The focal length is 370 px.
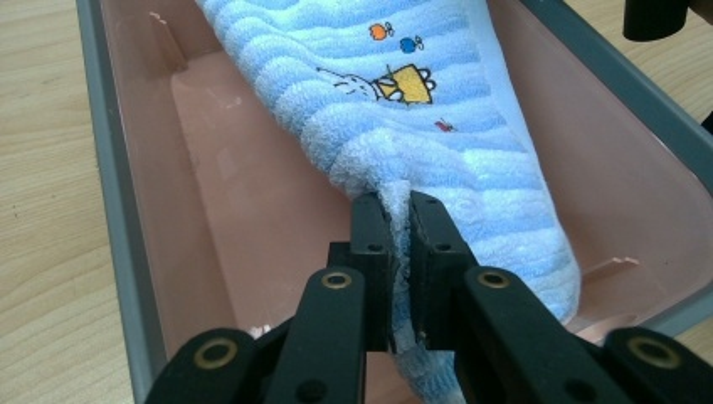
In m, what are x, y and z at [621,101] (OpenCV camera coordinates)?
(0.108, -0.041, 0.148)

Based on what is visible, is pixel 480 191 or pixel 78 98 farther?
pixel 78 98

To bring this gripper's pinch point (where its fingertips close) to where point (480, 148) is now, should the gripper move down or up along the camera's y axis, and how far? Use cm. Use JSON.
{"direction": "up", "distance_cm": 3.0}

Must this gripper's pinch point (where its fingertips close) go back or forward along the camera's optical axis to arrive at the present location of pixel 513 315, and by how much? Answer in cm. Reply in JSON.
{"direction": "back", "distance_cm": 5.3}

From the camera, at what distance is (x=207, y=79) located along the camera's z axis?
9.60 inches

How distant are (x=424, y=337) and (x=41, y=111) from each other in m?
0.273

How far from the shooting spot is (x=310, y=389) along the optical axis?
4.8 centimetres

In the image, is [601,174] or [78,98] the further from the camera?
[78,98]

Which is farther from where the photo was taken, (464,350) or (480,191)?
(480,191)

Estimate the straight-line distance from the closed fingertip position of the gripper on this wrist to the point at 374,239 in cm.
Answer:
3.1

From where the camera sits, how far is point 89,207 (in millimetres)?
199

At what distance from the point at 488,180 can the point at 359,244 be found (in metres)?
0.082

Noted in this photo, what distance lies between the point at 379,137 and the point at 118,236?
0.258ft

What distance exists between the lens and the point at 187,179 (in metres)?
0.200

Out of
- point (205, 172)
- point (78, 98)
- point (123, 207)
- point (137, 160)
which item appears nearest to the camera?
point (123, 207)

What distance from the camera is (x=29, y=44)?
0.836ft

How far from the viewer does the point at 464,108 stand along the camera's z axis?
167 mm

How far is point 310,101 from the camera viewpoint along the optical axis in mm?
116

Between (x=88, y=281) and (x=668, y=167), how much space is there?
0.263m

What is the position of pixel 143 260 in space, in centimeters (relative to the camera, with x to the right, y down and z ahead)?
(-6.0, 1.6, 10.3)

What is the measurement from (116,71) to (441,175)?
131mm

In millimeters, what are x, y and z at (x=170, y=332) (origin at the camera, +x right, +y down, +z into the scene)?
(-51, 35, 99)

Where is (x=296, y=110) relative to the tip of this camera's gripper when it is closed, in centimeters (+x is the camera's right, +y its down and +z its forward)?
(-2.9, -3.7, 0.2)

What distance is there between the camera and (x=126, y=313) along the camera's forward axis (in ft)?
0.294

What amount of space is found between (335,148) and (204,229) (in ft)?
0.365

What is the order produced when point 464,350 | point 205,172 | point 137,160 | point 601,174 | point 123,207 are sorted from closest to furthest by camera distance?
point 464,350 < point 123,207 < point 137,160 < point 601,174 < point 205,172

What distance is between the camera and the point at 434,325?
81 millimetres
